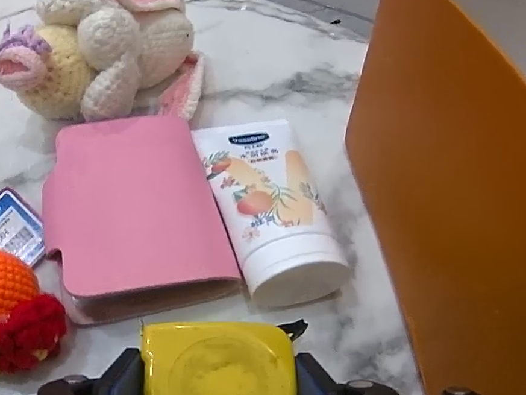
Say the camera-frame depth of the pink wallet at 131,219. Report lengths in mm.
Maybe 187 millimeters.

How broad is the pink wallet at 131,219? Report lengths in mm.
The pink wallet at 131,219: about 76 millimeters.

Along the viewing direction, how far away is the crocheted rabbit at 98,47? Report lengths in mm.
It's 205 millimeters away.

